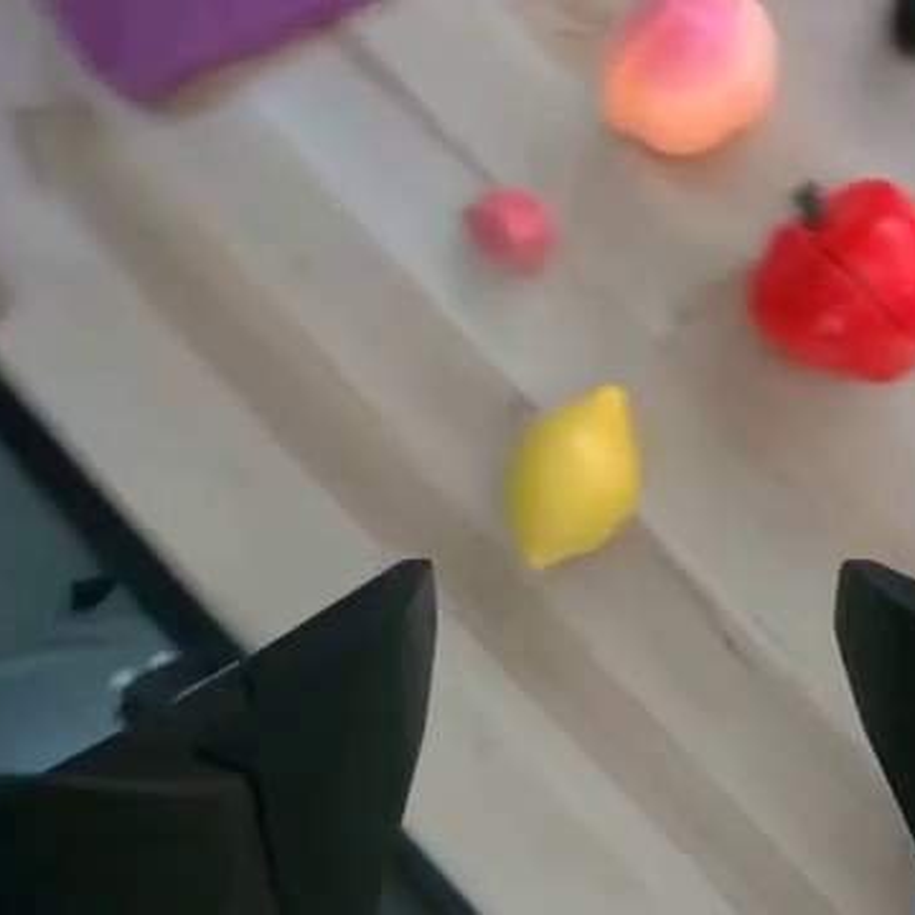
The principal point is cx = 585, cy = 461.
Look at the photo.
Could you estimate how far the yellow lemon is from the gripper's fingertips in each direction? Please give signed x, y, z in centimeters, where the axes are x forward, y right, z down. 14.9, -1.3, -1.1
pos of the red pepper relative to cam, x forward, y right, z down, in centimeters 23.8, 7.9, -5.1
